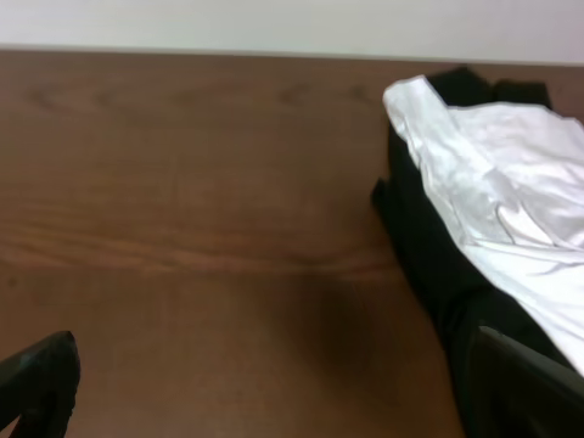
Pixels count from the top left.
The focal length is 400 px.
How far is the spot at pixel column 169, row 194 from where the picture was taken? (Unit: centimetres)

41.3

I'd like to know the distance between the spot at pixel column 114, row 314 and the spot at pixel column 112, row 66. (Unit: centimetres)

36.4

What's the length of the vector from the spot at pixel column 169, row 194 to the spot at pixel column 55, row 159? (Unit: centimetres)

14.5

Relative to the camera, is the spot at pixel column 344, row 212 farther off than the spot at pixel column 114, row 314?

yep

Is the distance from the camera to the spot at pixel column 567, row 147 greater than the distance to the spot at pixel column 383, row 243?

yep

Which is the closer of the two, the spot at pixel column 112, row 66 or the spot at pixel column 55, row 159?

spot at pixel column 55, row 159

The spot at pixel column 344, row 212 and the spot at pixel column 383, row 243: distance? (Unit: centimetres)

5.1

